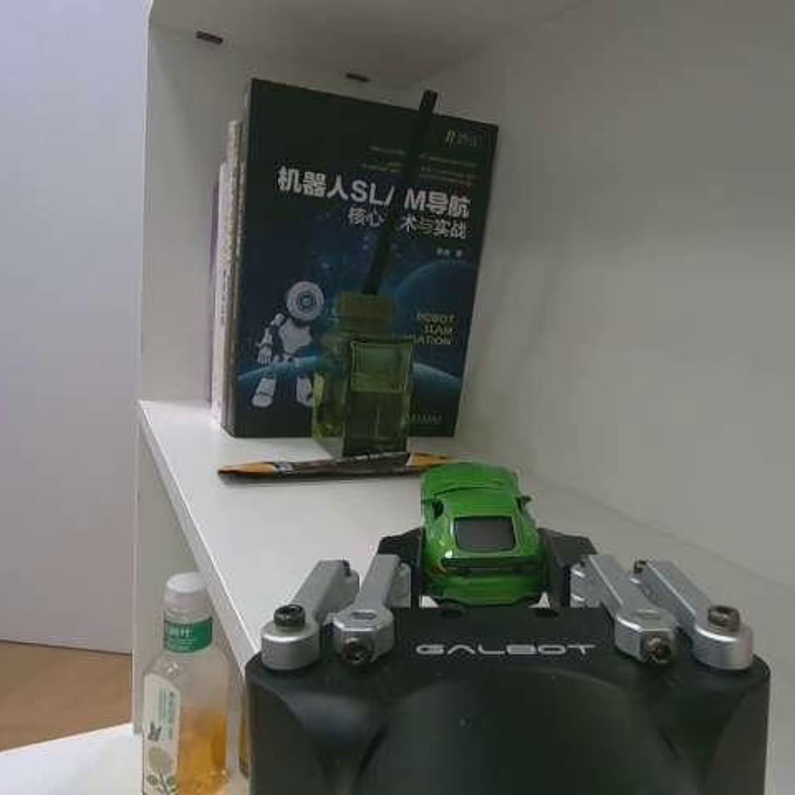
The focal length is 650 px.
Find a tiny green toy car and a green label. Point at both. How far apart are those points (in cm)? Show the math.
Tiny green toy car: pixel (482, 558), depth ≈ 18.7 cm
Green label: pixel (181, 636), depth ≈ 54.9 cm
Gap in the image plane ≈ 28.5 cm
Depth gap = 54.9 − 18.7 = 36.2 cm
Distance = √(gap in the image plane² + depth gap²) = √(28.5² + 36.2²) = 46.1 cm
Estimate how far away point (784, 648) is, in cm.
25.2
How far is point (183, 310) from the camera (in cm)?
60.6
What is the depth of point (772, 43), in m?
0.31
